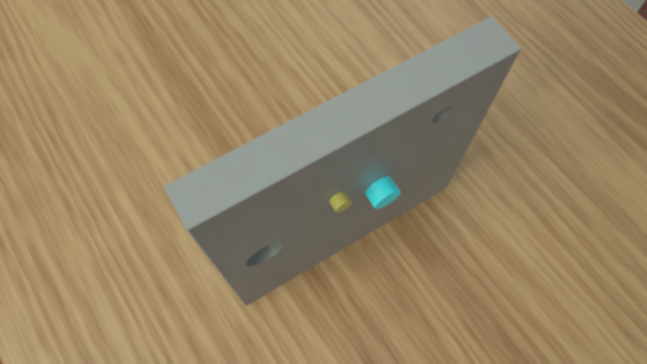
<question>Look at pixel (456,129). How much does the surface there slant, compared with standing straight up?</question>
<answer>0 deg</answer>
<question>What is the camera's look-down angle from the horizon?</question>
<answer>66 deg</answer>
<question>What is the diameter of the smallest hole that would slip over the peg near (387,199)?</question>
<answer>2 cm</answer>
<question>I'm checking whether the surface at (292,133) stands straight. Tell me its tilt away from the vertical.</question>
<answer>90 deg</answer>
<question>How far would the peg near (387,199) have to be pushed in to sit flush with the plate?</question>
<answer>1 cm</answer>
